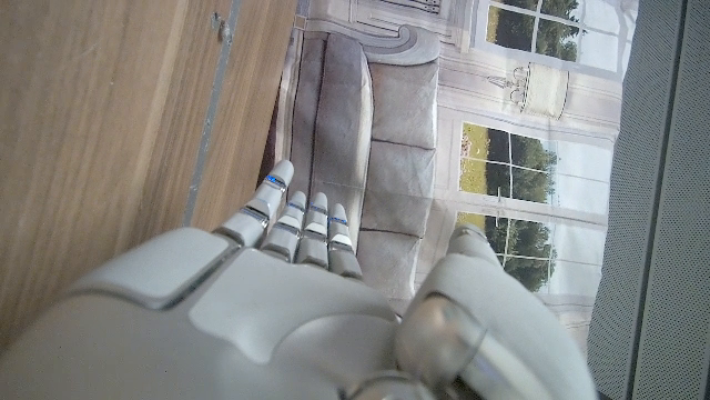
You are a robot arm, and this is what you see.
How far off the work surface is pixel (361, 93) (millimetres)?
approx. 170 millimetres
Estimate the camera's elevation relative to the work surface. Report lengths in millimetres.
approx. 117 millimetres
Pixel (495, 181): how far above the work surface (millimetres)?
approx. 507 millimetres
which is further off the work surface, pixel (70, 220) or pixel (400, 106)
pixel (400, 106)
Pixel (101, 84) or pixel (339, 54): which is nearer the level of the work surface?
pixel (101, 84)
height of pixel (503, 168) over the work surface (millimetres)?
approx. 524 millimetres
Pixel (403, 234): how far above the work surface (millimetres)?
approx. 334 millimetres
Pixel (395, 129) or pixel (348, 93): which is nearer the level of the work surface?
pixel (348, 93)
